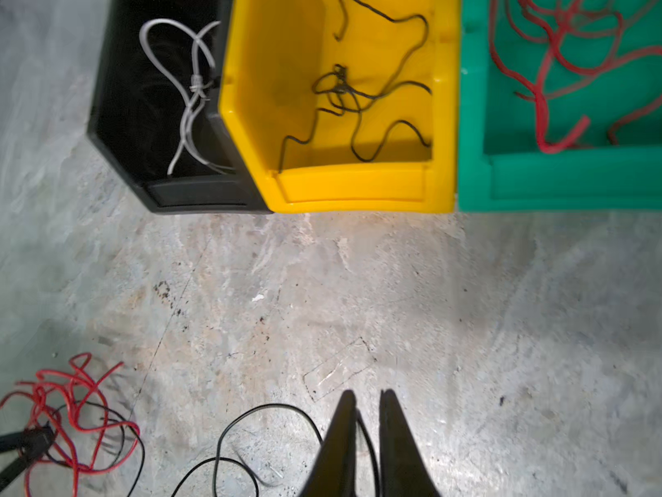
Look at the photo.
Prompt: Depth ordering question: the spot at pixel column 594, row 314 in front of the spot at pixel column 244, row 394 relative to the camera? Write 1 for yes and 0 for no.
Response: 1

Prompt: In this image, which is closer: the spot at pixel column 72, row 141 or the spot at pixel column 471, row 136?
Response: the spot at pixel column 471, row 136

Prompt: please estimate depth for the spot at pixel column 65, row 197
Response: about 37.2 cm

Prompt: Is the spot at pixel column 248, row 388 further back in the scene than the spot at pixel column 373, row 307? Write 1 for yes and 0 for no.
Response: 1

